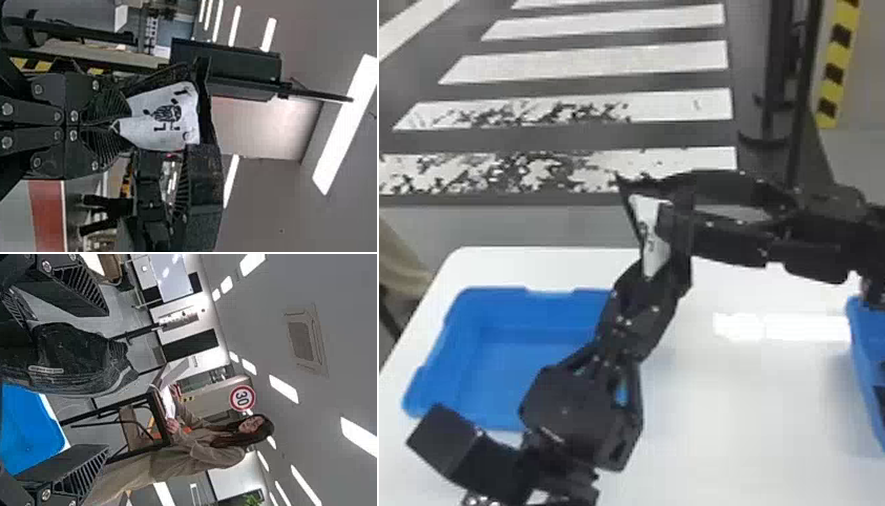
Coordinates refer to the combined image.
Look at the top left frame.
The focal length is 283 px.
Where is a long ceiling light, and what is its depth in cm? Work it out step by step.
Pixel: (348, 123)
Opposite edges: (318, 188), (375, 57)
Size in the image = √((375 − 318)² + (188 − 57)²) = 143 px
Actual size ≈ 123.7 cm
Distance = focal length × actual size / size in the image = 283 × 123.7 / 143 = 244.8 cm
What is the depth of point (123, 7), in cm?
705.0
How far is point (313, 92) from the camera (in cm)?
183.5
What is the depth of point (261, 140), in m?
2.800
